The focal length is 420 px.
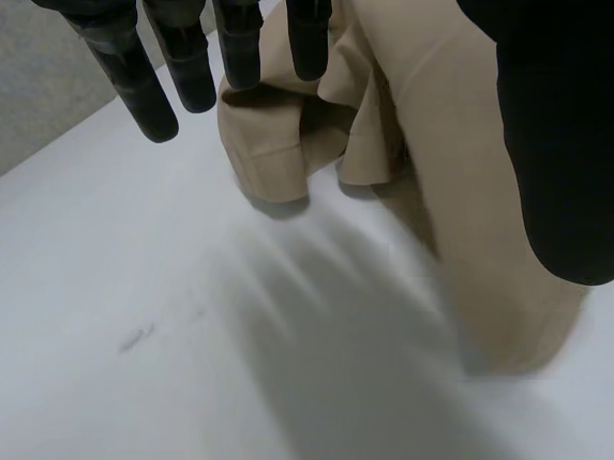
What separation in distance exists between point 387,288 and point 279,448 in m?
0.10

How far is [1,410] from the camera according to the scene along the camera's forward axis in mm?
287

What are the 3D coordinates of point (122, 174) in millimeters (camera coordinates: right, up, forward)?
(-209, 63, 482)

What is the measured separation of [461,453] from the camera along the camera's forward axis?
16.7cm

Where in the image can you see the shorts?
[268, 151]

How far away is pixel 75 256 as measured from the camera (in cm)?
39.6

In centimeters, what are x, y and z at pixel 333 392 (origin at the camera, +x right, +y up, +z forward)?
(1.3, -7.7, 19.9)

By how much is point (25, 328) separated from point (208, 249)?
0.17 meters

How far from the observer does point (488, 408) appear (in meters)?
0.17

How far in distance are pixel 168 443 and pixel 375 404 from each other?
108mm

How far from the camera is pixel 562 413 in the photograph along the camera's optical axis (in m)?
0.16

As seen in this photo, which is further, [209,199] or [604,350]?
[209,199]

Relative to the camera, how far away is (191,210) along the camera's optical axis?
36.0 centimetres

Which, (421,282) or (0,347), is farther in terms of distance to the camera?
(0,347)

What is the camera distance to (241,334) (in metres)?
0.24

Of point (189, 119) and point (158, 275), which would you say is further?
point (189, 119)

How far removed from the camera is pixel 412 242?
0.784 ft

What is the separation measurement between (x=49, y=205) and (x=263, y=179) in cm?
35.1
